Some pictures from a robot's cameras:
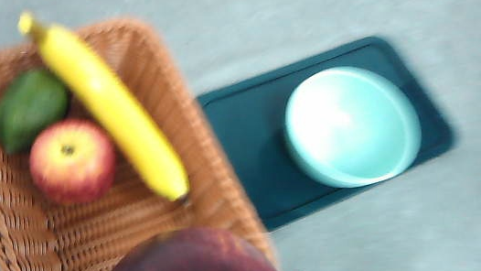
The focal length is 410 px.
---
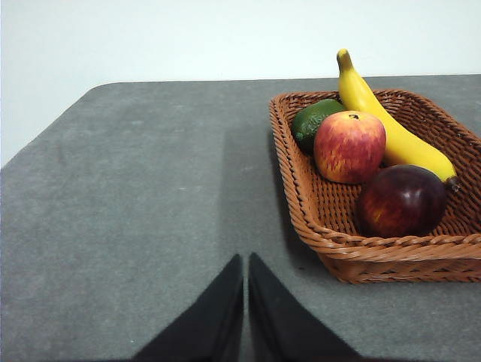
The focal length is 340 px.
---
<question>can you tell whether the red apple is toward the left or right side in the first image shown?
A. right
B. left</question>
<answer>B</answer>
